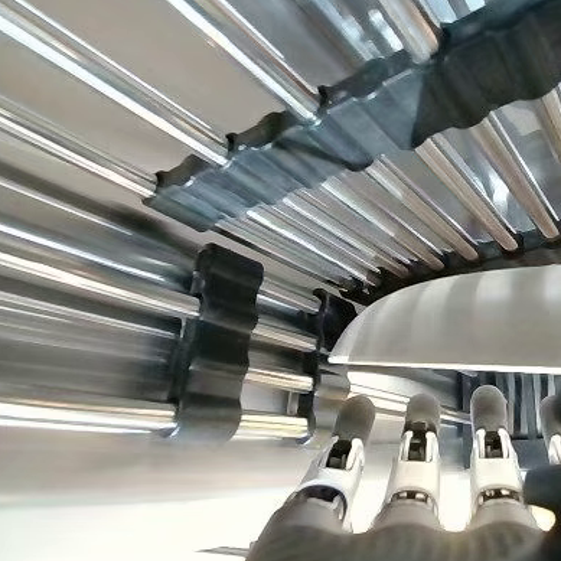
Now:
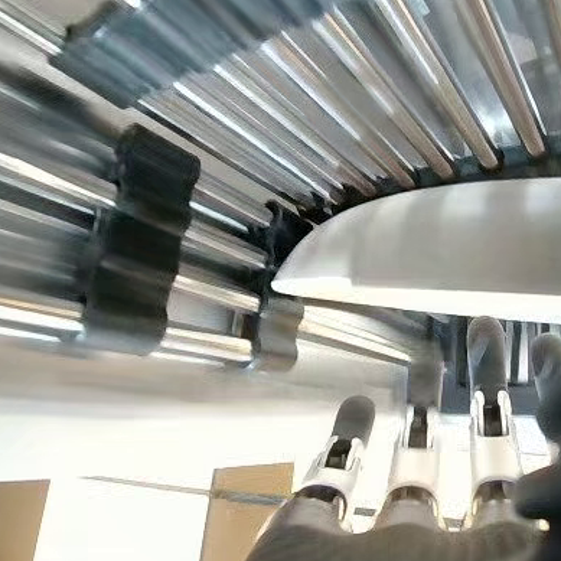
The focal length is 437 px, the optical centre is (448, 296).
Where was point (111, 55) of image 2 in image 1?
[197, 196]
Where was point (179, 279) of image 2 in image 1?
[249, 370]
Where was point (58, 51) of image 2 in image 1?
[151, 194]
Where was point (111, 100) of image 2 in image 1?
[193, 226]
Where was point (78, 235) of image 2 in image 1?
[166, 342]
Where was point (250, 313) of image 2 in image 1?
[305, 393]
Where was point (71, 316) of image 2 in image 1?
[166, 416]
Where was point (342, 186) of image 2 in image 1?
[379, 270]
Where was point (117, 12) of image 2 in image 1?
[206, 168]
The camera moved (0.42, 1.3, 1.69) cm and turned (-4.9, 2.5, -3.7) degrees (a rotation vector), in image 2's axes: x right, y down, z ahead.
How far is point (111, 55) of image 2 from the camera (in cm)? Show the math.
Same point in image 1: (197, 196)
Lens distortion: small
Corrected for the turn = (197, 196) rotated by (4.9, -2.5, 3.7) degrees = (173, 135)
Shift in y = 135 - 55 = 80 px
Pixels from centre = 135 - 296 = -161 px
Depth = (focal length · move down - pixels from centre · move ahead) / shift = (437 · 1.3 - (-161) · 1.69) / 80 = (568.1 - (-272.09)) / 80 = 840.19 / 80 = 10.5 cm
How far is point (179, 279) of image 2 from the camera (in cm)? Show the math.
Same point in image 1: (249, 370)
Lens distortion: small
Corrected for the turn = (249, 370) rotated by (4.9, -2.5, 3.7) degrees = (224, 319)
Shift in x = 224 - 179 = 45 px
Pixels from centre = 224 - 448 = -224 px
Depth = (focal length · move right - pixels from centre · move ahead) / shift = (437 · 0.42 - (-224) · 1.69) / 45 = (183.54 - (-378.56)) / 45 = 562.1 / 45 = 12.5 cm
